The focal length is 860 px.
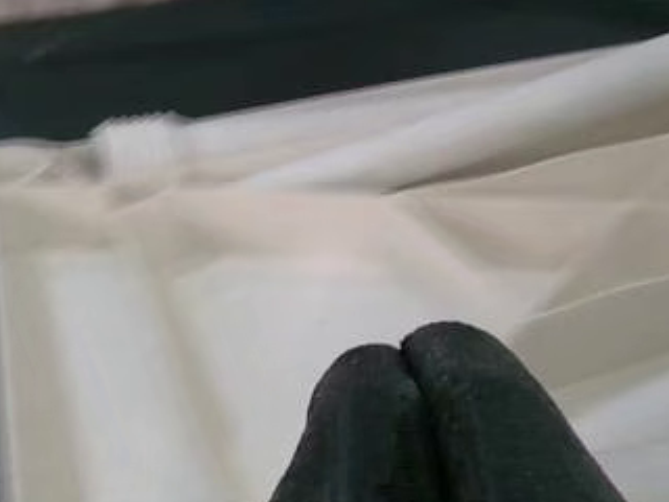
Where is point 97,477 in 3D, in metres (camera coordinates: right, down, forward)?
(-0.068, 0.065, 0.245)

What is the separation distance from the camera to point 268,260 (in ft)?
1.121

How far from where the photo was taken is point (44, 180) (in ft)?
1.257

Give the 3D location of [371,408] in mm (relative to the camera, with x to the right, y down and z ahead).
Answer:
(3, 14, 75)

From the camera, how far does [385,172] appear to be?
36.4cm

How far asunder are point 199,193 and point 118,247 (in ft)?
0.134

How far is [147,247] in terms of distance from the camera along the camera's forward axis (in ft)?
1.146

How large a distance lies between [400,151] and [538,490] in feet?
1.013

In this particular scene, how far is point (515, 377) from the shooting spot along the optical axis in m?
0.080

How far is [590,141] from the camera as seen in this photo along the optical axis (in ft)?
1.298

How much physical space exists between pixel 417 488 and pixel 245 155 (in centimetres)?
32.8

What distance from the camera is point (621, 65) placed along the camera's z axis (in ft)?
1.304

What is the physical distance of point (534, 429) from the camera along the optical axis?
7.1 centimetres

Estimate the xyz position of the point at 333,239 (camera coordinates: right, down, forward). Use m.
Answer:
(0.000, -0.004, 0.339)

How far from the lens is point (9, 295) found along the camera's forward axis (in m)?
0.316

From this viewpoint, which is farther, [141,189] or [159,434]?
[141,189]

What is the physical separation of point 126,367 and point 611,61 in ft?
0.856

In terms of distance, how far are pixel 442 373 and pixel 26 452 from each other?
195 mm

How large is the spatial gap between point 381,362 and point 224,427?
0.188 meters
